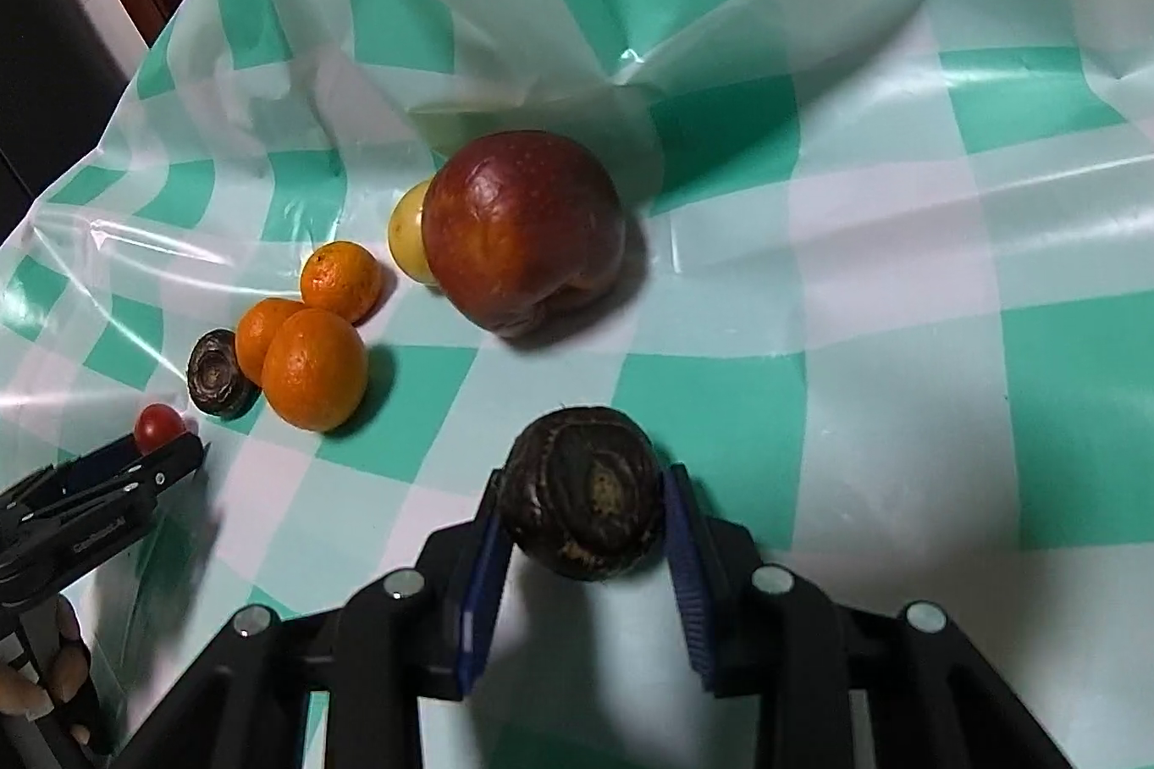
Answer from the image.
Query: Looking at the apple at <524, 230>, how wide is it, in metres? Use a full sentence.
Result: The real width of the apple at <524, 230> is roughly 0.062 m.
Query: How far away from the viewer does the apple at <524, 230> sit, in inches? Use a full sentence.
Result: The depth of the apple at <524, 230> is 5.4 in.
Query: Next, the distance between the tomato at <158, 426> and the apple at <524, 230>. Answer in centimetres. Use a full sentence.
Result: A string stretched from the tomato at <158, 426> to the apple at <524, 230> would measure 21.4 cm.
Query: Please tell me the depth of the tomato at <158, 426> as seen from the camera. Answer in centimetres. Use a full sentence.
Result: Seen from the camera, the tomato at <158, 426> lies at a depth of 19.0 cm.
